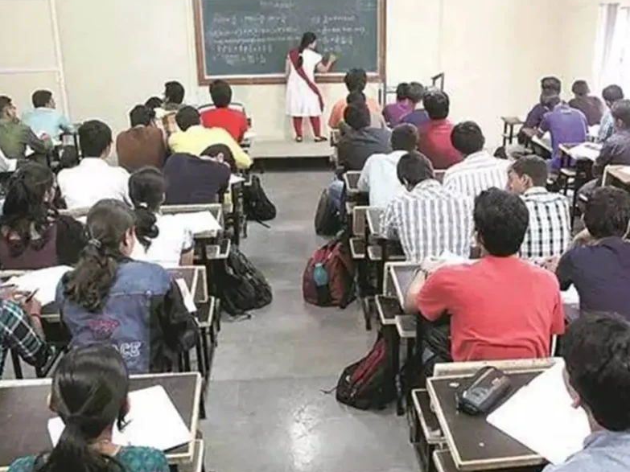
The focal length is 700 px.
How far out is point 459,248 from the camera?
3.32m

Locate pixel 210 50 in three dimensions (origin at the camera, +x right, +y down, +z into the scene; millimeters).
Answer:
(-1230, -2184, 8233)

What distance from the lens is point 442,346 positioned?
2699 mm

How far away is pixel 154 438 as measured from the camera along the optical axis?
1763 mm

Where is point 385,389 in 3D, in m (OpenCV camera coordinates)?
(0.32, 0.71, 3.21)

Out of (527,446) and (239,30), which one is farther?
(239,30)

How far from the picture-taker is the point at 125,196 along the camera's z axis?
160 inches

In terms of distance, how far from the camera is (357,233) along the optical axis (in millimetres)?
4241

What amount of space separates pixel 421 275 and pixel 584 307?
59 cm

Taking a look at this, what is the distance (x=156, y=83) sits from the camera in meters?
8.35

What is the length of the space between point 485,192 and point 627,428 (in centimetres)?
125

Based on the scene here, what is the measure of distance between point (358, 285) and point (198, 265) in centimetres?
114

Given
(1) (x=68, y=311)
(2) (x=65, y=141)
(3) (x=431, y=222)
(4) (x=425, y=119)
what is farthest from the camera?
(2) (x=65, y=141)

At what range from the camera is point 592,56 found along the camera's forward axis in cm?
751

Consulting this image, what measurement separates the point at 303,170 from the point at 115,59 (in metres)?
2.62

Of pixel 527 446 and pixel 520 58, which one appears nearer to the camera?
pixel 527 446

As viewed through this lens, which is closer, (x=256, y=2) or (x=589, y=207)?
(x=589, y=207)

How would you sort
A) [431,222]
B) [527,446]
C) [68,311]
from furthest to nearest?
[431,222], [68,311], [527,446]

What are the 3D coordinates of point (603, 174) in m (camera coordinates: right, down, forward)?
(2.03, -0.44, 4.96)

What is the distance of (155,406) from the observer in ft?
6.22

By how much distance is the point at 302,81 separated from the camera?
8.12 m

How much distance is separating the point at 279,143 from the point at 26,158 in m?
3.24

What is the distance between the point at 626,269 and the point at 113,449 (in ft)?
5.99
